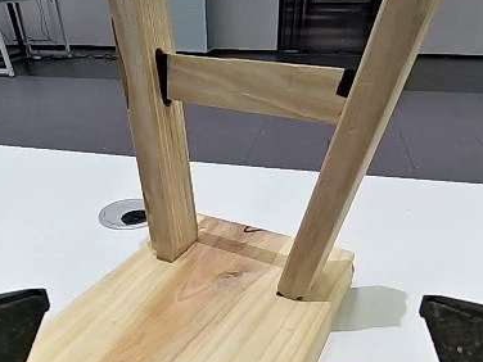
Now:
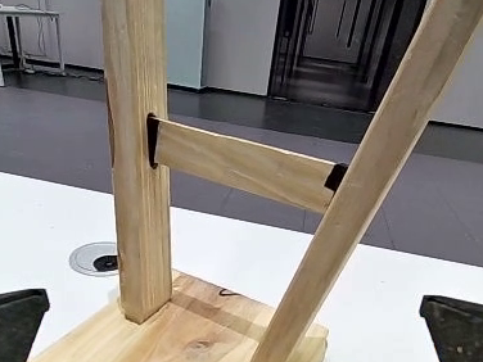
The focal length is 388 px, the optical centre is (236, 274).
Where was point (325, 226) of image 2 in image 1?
[340, 134]
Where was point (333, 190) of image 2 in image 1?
[345, 96]
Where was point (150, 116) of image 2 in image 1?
[158, 51]
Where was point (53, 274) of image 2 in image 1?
[86, 231]
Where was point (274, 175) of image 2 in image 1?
[284, 92]
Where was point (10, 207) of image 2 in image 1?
[38, 176]
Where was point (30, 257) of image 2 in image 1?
[62, 218]
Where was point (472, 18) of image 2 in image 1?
out of view
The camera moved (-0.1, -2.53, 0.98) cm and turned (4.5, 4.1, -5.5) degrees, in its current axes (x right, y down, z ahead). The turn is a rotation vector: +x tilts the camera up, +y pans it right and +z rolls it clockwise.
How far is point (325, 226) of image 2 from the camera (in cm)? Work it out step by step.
In image 1: (340, 134)
Lens distortion: small
Corrected for the turn = (340, 134) rotated by (-4.5, -4.1, 5.5) degrees = (320, 178)
Parallax in y = 178 - 226 = -48 px
Pixels from centre = 178 - 274 = -96 px
Depth = (focal length * move down - pixels from centre * move ahead) / parallax = (388 * (-2.53) - (-96) * 0.98) / (-48) = (-981.64 - (-94.08)) / (-48) = -887.56 / (-48) = 18.5 cm
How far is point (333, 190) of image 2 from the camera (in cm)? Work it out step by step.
In image 1: (345, 96)
Lens distortion: small
Corrected for the turn = (345, 96) rotated by (-4.5, -4.1, 5.5) degrees = (327, 144)
Parallax in y = 144 - 190 = -46 px
Pixels from centre = 144 - 274 = -130 px
Depth = (focal length * move down - pixels from centre * move ahead) / parallax = (388 * (-2.53) - (-130) * 0.98) / (-46) = (-981.64 - (-127.4)) / (-46) = -854.24 / (-46) = 18.6 cm
